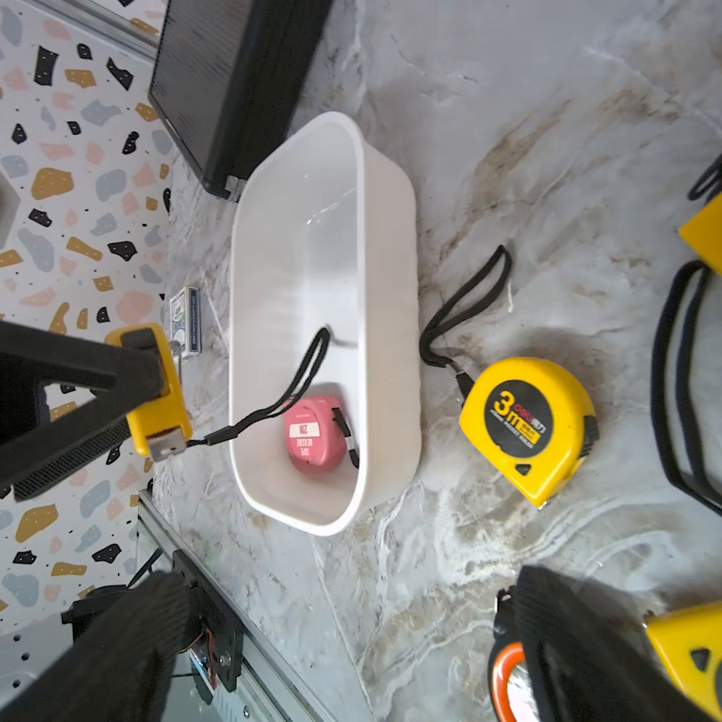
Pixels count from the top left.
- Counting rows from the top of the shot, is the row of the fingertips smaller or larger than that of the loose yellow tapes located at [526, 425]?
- Larger.
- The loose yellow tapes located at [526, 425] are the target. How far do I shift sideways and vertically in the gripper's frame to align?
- Right 8.0cm; down 2.2cm.
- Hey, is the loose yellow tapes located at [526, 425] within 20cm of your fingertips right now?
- Yes.
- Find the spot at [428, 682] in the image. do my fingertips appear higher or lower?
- Higher.
